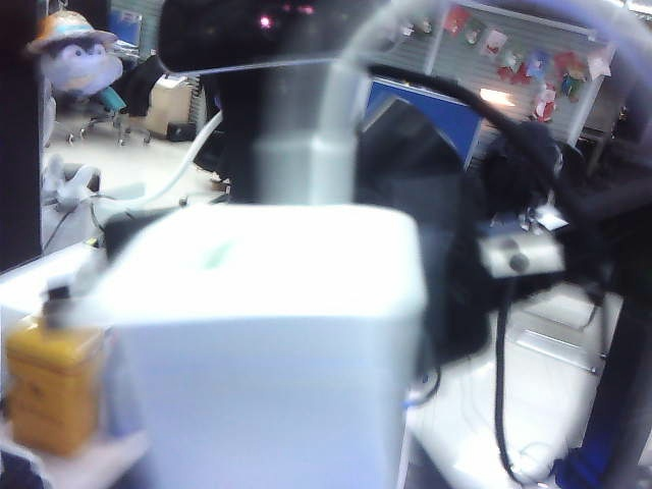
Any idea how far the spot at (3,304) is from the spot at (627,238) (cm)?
60.2cm
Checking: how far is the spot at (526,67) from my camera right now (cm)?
424.3cm
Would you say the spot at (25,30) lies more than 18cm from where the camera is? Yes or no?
yes
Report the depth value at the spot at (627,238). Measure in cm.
30.5cm
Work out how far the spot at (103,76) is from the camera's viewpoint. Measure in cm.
42.8cm
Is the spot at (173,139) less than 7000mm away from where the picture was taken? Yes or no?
yes
